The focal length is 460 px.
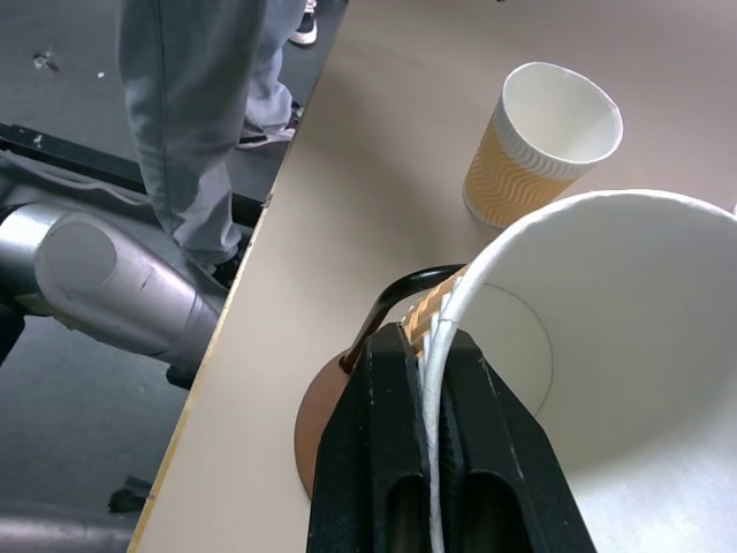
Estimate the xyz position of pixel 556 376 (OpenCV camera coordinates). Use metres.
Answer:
(0.063, 0.031, 0.146)

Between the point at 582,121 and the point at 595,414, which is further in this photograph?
the point at 582,121

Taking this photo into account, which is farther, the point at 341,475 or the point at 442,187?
the point at 442,187

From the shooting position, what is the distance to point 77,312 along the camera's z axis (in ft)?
1.187

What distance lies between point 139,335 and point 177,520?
245mm

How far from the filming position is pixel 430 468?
64mm

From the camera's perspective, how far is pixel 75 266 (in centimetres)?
34.5

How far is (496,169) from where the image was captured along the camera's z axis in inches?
10.55

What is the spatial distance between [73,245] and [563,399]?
1.153ft

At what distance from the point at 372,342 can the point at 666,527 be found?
9.5 cm

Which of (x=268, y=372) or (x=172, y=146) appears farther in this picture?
(x=172, y=146)

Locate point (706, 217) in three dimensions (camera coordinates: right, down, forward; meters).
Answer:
(0.058, -0.010, 0.076)

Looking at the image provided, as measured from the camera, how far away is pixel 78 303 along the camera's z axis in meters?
0.357

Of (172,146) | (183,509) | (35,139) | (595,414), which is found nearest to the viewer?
(595,414)

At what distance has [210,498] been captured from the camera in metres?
0.219

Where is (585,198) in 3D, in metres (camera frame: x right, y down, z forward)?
(0.034, -0.012, 0.068)

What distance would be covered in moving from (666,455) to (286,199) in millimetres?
232

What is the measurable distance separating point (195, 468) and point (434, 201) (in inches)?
8.46

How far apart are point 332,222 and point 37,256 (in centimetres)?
21.6

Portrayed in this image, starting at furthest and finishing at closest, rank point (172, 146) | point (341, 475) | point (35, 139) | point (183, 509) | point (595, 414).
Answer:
point (35, 139) → point (172, 146) → point (183, 509) → point (595, 414) → point (341, 475)

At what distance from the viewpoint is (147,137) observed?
68.9 centimetres

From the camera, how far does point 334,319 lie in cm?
26.3

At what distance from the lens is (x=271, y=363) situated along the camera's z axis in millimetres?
247
